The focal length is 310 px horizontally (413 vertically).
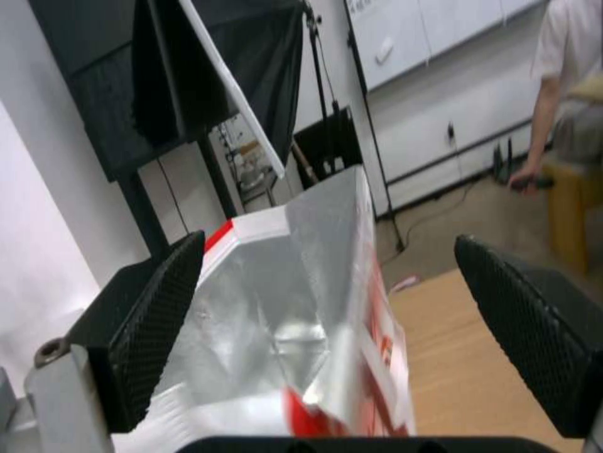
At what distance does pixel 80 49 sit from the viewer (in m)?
0.698

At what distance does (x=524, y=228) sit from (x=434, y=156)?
0.807 metres

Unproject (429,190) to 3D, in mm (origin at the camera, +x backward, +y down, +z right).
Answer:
(-2557, -249, 1064)

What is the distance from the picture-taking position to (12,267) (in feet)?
2.292

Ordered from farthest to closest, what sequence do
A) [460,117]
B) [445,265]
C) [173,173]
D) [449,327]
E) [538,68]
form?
[460,117] → [445,265] → [538,68] → [173,173] → [449,327]

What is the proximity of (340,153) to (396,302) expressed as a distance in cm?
189.9

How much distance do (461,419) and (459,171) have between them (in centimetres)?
239.9

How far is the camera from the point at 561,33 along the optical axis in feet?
3.836

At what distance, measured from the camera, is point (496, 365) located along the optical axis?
43.7cm

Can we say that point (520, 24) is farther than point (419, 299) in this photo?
Yes

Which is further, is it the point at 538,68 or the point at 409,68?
the point at 409,68

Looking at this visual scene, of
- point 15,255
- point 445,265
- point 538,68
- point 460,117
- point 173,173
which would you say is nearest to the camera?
point 15,255

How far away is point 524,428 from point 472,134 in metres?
2.395

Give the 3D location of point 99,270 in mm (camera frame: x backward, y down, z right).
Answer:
(-730, 74, -495)

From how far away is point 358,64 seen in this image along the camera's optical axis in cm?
206.1

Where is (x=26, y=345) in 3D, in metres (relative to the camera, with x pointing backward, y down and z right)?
(-0.769, 0.220, -0.712)

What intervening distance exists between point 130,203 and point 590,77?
5.247 feet

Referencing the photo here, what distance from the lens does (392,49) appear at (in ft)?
6.583

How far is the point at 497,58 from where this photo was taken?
2209 mm

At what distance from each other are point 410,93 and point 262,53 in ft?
5.465

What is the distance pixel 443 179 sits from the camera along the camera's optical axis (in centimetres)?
251.8

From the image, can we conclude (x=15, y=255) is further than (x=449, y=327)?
Yes

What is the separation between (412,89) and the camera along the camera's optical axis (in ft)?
7.651
